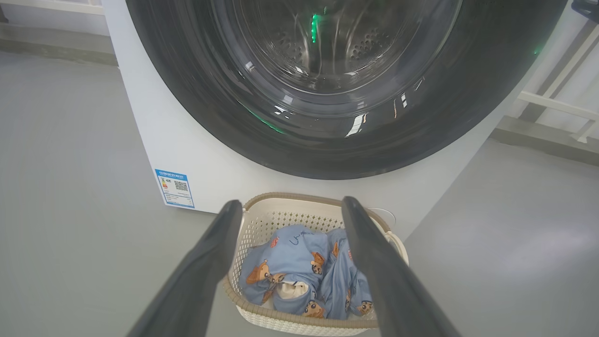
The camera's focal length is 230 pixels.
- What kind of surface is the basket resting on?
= It is resting on a plain grey floor.
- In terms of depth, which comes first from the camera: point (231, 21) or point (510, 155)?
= point (231, 21)
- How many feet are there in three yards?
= There are nine feet in three yards.
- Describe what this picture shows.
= Two dark gripper fingers reach toward a cream basket holding blue patterned fabric, which sits on the floor in front of a white front-loading washing machine.
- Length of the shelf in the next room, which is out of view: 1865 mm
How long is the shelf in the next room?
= 1865 mm
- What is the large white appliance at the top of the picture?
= A front-loading washing machine
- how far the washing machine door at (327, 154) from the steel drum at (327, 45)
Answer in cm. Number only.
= 16.2
